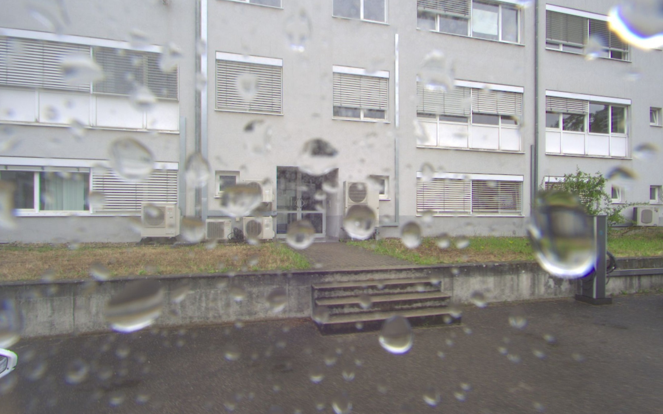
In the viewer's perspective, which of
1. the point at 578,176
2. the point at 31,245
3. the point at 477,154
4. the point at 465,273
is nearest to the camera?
the point at 465,273

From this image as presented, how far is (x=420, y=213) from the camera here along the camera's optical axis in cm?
1187

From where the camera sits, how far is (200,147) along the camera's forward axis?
9.92m

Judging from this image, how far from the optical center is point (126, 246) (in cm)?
856

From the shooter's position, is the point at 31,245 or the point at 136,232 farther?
the point at 136,232

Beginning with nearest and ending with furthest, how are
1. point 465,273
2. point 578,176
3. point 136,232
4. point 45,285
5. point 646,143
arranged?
1. point 45,285
2. point 465,273
3. point 136,232
4. point 578,176
5. point 646,143

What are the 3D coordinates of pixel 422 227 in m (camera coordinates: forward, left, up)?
(11.71, -3.00, -0.66)

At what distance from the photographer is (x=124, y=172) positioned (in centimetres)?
955

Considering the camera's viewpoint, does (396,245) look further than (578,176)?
No

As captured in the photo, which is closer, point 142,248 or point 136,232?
point 142,248

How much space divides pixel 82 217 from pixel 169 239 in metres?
2.35

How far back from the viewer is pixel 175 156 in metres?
9.86

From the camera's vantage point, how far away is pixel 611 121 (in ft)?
46.3

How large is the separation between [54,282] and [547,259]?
791cm

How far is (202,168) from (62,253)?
3.94 metres

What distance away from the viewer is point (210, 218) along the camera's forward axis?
10.0m

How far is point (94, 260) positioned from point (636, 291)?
9986 millimetres

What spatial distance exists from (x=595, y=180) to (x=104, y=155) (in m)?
14.3

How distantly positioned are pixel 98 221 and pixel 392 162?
8548mm

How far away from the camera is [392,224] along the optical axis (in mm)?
11362

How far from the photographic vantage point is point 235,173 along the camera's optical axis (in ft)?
34.1

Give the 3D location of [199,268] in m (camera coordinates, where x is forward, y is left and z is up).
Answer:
(5.38, 2.02, -0.91)

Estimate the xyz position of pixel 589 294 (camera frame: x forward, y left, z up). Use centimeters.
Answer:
(608, -445, -145)
